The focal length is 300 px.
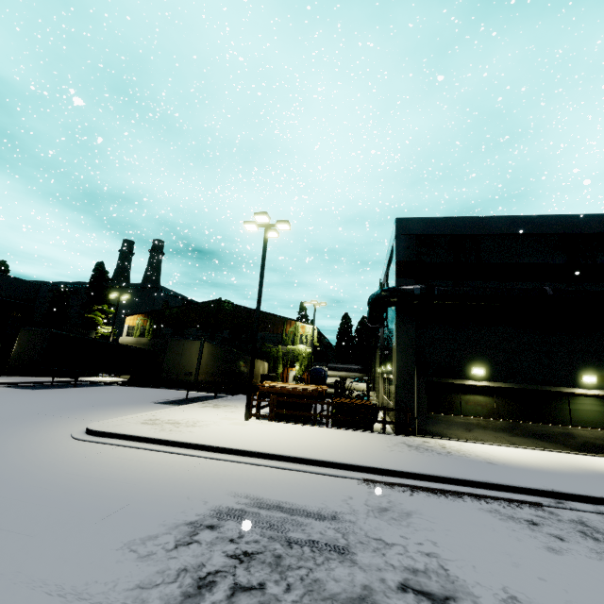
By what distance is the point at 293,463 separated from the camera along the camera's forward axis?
8789 millimetres

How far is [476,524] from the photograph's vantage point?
6.08m

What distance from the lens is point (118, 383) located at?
105 ft

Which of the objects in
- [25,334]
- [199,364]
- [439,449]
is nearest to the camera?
[439,449]

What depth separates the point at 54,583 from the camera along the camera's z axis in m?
3.70

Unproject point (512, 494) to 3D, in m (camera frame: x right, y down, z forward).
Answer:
(5.33, 4.88, 7.63)

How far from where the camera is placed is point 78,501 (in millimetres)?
5777

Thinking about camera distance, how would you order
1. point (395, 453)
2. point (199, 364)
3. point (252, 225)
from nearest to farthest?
point (395, 453) < point (252, 225) < point (199, 364)

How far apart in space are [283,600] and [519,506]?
6.51 metres

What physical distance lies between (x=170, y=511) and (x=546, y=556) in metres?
6.66

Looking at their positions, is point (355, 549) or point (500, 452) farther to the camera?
point (500, 452)

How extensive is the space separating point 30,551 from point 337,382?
47.1ft

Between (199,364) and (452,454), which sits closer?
(452,454)

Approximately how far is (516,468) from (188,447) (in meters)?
10.3

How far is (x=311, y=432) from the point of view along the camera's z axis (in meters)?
12.4

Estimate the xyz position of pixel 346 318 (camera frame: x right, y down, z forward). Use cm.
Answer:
(1107, 408, 7456)

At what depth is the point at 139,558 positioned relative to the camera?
430cm

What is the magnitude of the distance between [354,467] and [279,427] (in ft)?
16.5

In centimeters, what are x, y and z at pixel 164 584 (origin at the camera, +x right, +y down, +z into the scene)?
(-174, 358, 383)

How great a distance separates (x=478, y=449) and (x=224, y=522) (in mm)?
10416

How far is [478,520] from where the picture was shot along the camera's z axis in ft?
20.6

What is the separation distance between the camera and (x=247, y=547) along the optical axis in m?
4.71

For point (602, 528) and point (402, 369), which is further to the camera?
point (402, 369)
